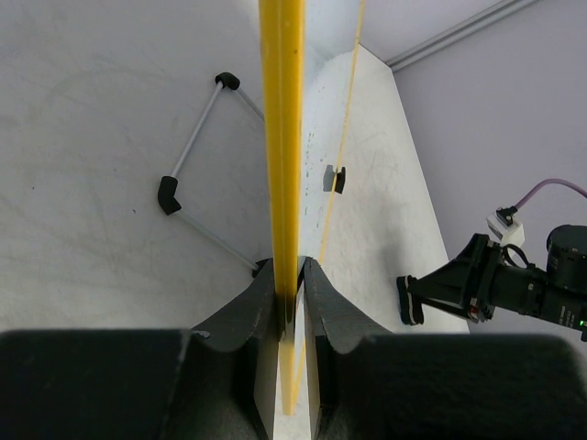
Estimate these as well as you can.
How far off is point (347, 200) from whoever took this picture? 480 mm
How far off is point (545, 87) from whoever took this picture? 785 mm
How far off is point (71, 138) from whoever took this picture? 197 mm
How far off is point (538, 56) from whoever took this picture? 783 mm
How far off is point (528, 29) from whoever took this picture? 787 mm
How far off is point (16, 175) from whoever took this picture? 171 mm
